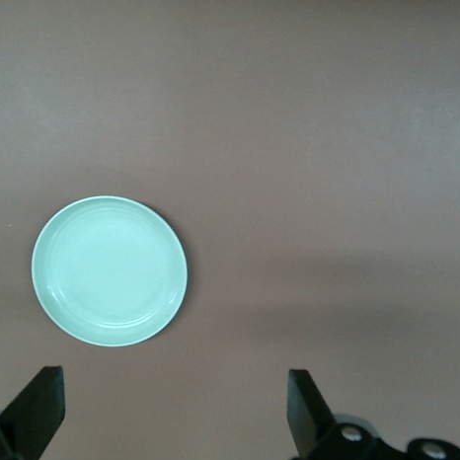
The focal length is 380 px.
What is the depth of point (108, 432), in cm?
55.4
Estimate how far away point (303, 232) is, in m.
0.503
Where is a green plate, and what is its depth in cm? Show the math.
Position in the image: (109, 264)
Edges: (32, 271), (186, 271)
Apparent size = 186 - 32 = 154 px
True size ~ 19.8 cm
Distance from the camera = focal length * true size / apparent size = 380 * 19.8 / 154 = 48.9 cm
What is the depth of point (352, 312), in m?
0.520
